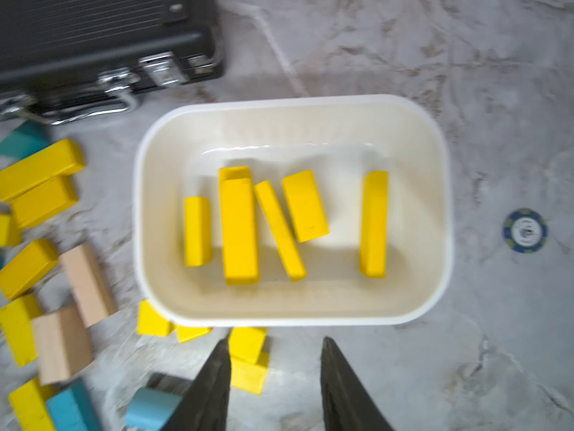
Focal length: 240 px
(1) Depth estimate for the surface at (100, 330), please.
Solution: 0.249 m.
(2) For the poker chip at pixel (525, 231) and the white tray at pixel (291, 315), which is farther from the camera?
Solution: The poker chip.
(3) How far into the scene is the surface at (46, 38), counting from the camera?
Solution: 0.193 m.
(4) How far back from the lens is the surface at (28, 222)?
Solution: 0.239 m.
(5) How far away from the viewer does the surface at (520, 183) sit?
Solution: 0.250 m.
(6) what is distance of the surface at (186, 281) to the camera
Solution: 0.227 m.
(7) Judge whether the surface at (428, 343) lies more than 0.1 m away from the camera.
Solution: Yes.
